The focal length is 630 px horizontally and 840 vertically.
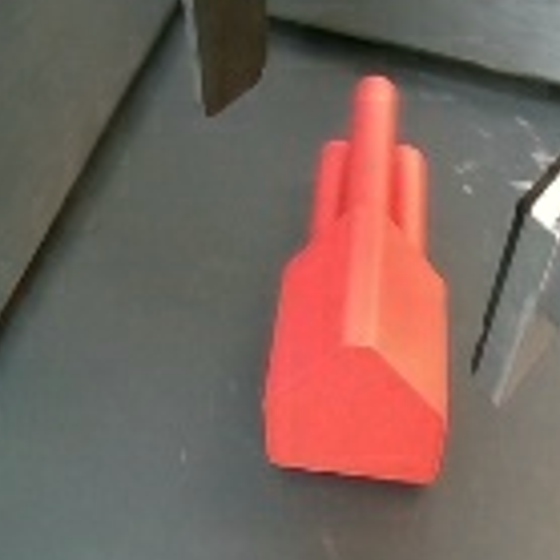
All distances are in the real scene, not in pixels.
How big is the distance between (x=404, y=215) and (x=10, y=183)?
14.6 centimetres

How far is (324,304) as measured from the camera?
17.8 cm

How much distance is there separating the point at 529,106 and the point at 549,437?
0.124m

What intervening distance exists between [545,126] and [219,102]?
167 mm

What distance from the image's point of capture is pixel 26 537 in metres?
0.198

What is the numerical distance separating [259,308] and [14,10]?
13.0 centimetres

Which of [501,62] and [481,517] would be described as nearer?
[481,517]

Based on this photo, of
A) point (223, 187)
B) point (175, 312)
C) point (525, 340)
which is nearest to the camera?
point (525, 340)

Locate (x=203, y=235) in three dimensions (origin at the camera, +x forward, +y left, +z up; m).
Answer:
(0.253, 0.030, 0.013)

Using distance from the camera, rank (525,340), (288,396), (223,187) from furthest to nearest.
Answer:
(223,187), (288,396), (525,340)

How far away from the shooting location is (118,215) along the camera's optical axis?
0.261m

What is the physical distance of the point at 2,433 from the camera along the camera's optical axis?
0.217 meters

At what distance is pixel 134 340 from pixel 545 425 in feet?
0.476

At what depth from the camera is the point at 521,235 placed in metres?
0.111

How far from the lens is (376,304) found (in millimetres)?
168

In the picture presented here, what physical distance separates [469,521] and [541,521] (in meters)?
0.022

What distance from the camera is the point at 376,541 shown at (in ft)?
0.622

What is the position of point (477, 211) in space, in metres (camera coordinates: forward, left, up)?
(0.250, -0.079, 0.020)

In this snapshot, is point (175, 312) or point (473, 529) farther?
point (175, 312)

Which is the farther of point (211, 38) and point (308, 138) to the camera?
point (308, 138)

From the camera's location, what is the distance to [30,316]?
24.0 centimetres

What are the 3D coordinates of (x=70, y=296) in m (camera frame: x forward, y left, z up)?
(0.243, 0.079, -0.005)

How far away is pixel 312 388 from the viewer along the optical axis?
173 mm
